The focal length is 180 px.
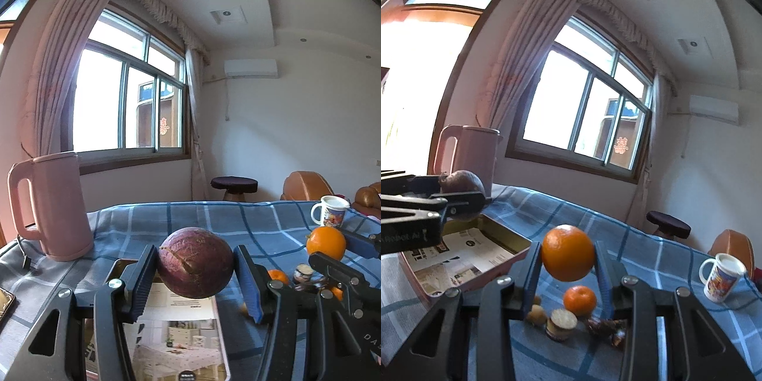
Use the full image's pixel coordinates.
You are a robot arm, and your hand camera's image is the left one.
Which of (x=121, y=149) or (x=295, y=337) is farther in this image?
(x=121, y=149)

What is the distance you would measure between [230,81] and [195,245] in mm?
2908

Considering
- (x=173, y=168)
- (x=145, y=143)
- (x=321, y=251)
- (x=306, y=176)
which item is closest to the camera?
(x=321, y=251)

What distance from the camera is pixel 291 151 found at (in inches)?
87.67

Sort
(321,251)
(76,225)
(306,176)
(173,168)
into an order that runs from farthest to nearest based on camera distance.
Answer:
(173,168) > (306,176) > (76,225) > (321,251)

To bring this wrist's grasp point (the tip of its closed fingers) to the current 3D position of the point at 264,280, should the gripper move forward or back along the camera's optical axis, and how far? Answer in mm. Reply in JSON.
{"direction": "back", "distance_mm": 51}

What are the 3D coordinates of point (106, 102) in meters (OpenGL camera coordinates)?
(-0.702, 0.741, -1.263)

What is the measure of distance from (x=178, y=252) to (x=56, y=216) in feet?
1.088

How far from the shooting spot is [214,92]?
2.511m

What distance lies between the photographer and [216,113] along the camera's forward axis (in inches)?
101.97

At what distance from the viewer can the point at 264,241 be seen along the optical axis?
40.7 cm

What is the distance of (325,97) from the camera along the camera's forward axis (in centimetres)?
178.7

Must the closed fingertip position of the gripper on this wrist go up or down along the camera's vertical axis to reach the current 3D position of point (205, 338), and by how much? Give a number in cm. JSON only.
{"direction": "down", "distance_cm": 13.5}

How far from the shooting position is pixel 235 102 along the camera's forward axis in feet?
7.935

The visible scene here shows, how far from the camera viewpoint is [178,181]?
7.674 feet

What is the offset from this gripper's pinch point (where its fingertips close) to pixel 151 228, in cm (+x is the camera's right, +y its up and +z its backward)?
(-10.1, -5.1, -31.1)

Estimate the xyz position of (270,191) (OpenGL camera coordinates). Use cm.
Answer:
(118.6, 0.1, -247.9)

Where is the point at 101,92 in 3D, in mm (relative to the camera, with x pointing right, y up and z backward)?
(-724, 807, -1181)

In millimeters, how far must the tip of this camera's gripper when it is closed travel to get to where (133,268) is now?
52

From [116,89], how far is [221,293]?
1.673 meters

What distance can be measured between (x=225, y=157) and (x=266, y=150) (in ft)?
2.085

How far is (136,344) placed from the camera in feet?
0.488

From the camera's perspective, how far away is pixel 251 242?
1.315 feet

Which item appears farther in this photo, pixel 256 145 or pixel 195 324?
pixel 256 145

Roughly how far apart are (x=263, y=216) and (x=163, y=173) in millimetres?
1614

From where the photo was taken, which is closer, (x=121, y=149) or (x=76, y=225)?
(x=76, y=225)

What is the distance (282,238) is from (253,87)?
8.430ft
